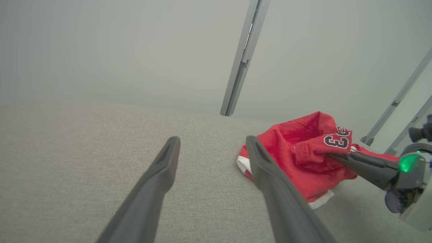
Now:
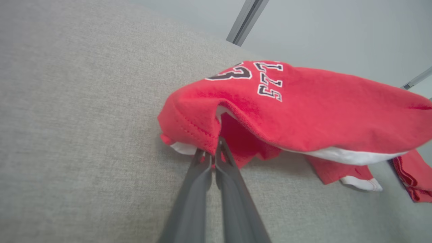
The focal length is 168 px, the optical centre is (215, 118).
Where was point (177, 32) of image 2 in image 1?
[183, 123]
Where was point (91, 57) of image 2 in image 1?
[140, 154]
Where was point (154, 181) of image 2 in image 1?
[184, 217]
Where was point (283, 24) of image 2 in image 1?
[263, 87]
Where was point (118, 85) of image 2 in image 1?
hidden
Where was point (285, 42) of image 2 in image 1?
[269, 100]
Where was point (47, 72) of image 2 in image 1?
[120, 168]
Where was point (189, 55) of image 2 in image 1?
[194, 137]
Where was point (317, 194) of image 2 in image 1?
hidden
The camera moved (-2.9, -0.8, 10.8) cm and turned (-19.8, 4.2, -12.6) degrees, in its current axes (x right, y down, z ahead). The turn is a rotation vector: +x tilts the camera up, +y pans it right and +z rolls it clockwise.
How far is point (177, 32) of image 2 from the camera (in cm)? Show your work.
In image 1: (183, 123)
Lens distortion: small
With the camera's turn undone = (183, 123) rotated by (19.8, -4.2, 12.6) degrees = (174, 54)
Parallax in y = 54 − 32 = 22 px
Pixels from centre = 54 − 118 = -64 px
Depth = (focal length × move down − pixels from centre × move ahead) ÷ parallax = (168 × (-0.8) − (-64) × 10.8) ÷ 22 = (-134.4 − (-691.2)) ÷ 22 = 556.8 ÷ 22 = 25.3 cm
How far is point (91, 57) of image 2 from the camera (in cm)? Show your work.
In image 1: (140, 154)
Lens distortion: small
With the camera's turn undone = (140, 154) rotated by (19.8, -4.2, 12.6) degrees = (125, 77)
Parallax in x = 125 − 91 = 34 px
Pixels from centre = 125 − 215 = -90 px
Depth = (focal length × move right − pixels from centre × move ahead) ÷ parallax = (168 × (-2.9) − (-90) × 10.8) ÷ 34 = (-487.2 − (-972)) ÷ 34 = 484.8 ÷ 34 = 14.3 cm
